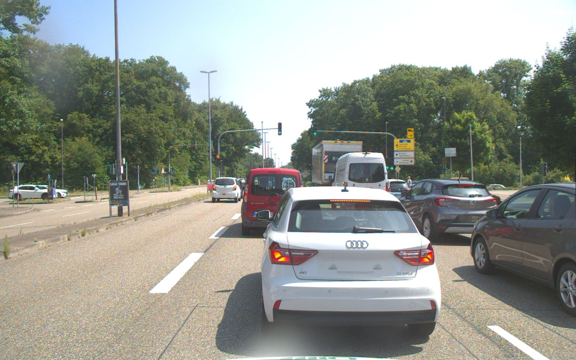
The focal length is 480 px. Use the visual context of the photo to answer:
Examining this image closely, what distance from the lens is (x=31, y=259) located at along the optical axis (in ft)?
29.1

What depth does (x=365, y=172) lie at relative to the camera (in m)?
21.1

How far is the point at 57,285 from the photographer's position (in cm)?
684

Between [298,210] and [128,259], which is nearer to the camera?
[298,210]

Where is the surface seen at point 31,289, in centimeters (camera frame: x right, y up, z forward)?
(-360, -148, 668)

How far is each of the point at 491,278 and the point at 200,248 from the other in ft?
19.0

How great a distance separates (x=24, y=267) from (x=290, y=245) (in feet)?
19.5

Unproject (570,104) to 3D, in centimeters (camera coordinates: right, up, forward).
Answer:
(1346, 336, 2344)

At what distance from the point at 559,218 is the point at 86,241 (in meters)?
9.85

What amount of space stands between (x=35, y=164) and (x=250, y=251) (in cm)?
7229

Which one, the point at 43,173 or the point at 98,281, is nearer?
the point at 98,281

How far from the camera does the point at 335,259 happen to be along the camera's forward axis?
14.3 feet

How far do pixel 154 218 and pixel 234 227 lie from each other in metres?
4.63

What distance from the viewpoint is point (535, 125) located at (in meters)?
24.2

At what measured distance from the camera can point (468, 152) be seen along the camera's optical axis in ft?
155

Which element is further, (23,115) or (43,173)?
(43,173)

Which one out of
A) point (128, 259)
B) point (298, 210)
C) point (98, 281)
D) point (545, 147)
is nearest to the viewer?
point (298, 210)

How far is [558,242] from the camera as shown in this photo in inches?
236

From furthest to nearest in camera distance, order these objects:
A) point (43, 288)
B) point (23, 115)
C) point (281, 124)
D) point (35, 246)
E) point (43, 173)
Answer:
point (43, 173) → point (281, 124) → point (23, 115) → point (35, 246) → point (43, 288)

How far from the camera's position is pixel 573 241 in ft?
18.8

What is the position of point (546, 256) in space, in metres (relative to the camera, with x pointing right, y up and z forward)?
(3.27, -0.97, 6.24)

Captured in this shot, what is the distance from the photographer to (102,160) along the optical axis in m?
75.7

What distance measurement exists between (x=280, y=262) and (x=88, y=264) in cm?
541
